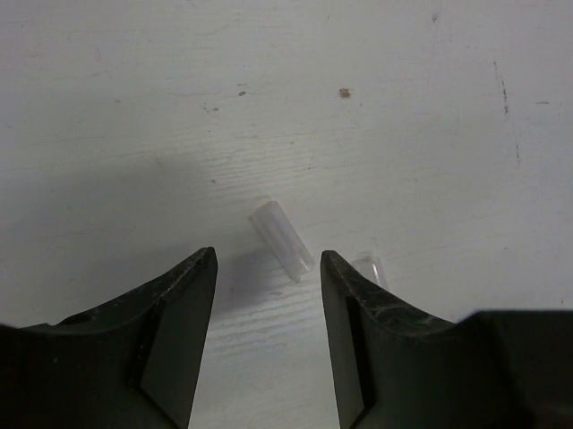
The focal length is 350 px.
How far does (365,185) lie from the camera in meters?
0.195

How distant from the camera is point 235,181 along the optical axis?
0.174m

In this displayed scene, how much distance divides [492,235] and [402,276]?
0.071m

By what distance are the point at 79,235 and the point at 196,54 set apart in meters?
0.099

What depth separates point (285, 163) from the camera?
0.593 ft

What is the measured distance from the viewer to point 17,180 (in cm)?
14.8

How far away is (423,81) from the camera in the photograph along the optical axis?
0.657ft

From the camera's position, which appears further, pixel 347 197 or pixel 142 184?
pixel 347 197

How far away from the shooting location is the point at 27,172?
0.488 ft

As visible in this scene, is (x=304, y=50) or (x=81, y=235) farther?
(x=304, y=50)

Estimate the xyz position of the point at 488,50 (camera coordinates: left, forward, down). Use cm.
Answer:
(-12.7, 21.1, -10.2)

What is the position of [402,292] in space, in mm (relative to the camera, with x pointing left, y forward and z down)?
(-72, 207, 44)

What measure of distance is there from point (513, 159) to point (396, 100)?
0.307 ft

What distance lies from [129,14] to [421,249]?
19.5cm

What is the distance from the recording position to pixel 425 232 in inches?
8.22

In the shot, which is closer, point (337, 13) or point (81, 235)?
point (81, 235)

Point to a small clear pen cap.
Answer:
[282,240]

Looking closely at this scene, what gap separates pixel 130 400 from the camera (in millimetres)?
69
